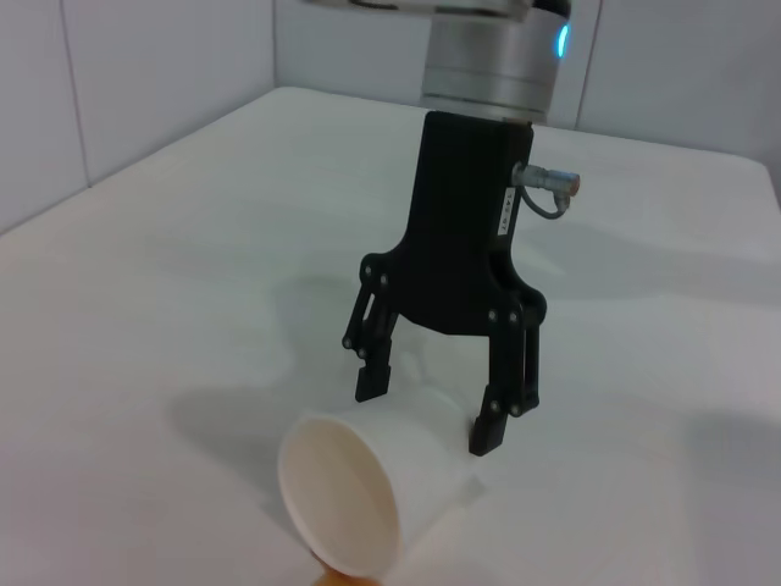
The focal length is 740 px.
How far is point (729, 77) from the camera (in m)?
0.824
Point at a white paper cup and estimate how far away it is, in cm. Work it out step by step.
Position in the image: (413, 458)
Endpoints: (302, 538), (441, 393)
Apparent size = sqrt((441 - 302)**2 + (538 - 393)**2) = 201 px
True size ~ 8.7 cm
Distance from the camera = focal length * true size / apparent size = 740 * 8.7 / 201 = 32.0 cm
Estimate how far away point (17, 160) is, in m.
0.572
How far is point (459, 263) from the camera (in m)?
0.317
